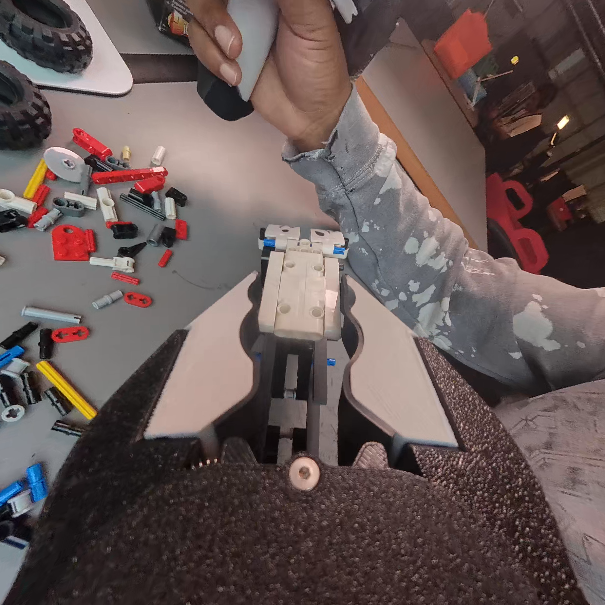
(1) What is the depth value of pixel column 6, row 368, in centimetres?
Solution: About 13.0 centimetres
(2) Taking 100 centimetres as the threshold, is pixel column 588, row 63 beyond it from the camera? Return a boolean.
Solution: True
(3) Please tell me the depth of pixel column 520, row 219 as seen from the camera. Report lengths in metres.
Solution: About 3.570 metres
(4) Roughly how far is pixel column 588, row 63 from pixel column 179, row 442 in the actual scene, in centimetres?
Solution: About 614.1 centimetres
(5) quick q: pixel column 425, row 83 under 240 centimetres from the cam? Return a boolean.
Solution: True
